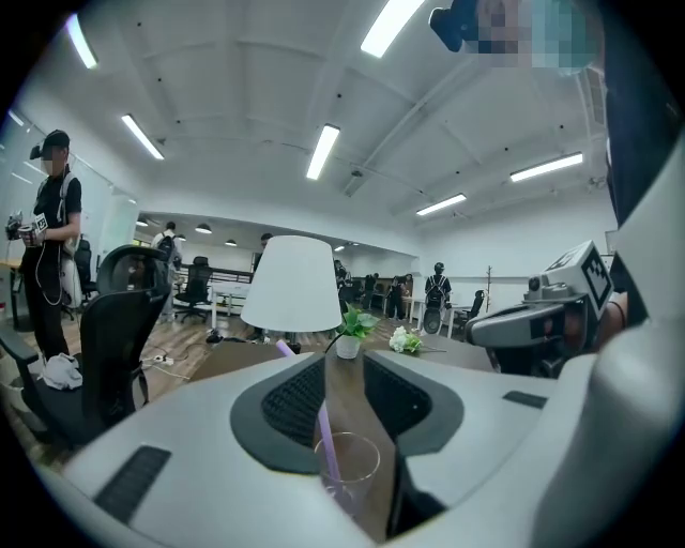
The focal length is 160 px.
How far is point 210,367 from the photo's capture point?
0.351 meters

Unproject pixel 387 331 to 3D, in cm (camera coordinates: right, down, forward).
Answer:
(104.8, 139.0, 367.7)

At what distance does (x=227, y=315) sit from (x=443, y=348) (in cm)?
394.0

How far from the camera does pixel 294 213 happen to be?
358.2 cm

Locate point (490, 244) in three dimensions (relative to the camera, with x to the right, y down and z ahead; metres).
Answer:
(3.615, -0.711, 3.159)

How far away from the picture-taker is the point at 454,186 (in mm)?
2974

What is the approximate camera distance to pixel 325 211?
386.1cm

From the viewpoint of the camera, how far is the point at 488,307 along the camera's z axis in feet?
10.111

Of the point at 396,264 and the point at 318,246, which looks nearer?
the point at 318,246

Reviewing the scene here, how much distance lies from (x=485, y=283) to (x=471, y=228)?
58.64 inches

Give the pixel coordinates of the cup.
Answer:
(350, 470)

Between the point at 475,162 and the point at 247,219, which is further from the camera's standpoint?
the point at 247,219

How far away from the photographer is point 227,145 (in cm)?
244.2

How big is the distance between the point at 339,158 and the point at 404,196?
2304mm

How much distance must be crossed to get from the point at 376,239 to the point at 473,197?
272.8cm

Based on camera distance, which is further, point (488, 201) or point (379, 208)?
point (379, 208)

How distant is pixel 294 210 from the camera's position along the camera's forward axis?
3.577 metres

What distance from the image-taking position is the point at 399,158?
2713 millimetres
